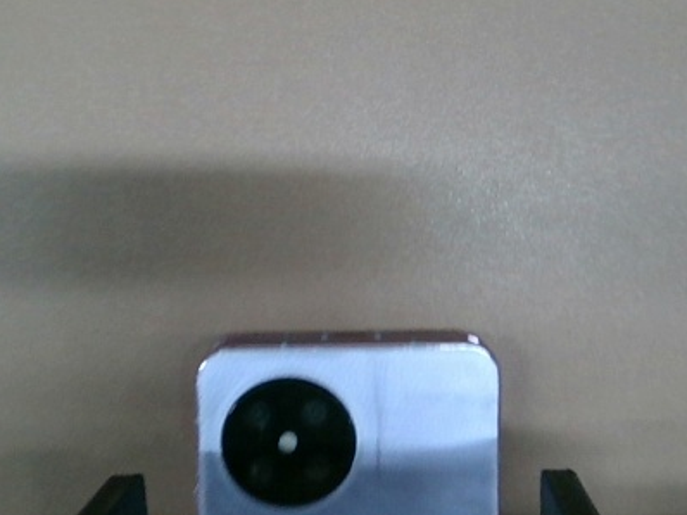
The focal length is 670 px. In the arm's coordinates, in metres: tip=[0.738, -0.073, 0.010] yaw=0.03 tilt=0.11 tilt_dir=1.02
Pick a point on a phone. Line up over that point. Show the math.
Phone: pixel (347, 460)
Where the gripper would land: (344, 483)
Gap right in the image ~ 0.001 m
Gap up in the image ~ 0.006 m
Image right, in the arm's axes = (cos(yaw), sin(yaw)) = (cos(0.03), sin(0.03)) = (1.000, 0.030)
Image up, in the arm's axes = (-sin(yaw), cos(yaw)) = (-0.030, 1.000)
Move = gap right * image right + gap up * image up = 0.001 * (1.000, 0.030) + 0.006 * (-0.030, 1.000) = (0.001, 0.006) m
New position = tip + move = (0.738, -0.073) + (0.001, 0.006) = (0.739, -0.067) m
Distance to move = sqrt(0.001**2 + 0.006**2) = 0.006 m
Lined up already (within 0.02 m)? 0.006 < 0.02, so yes
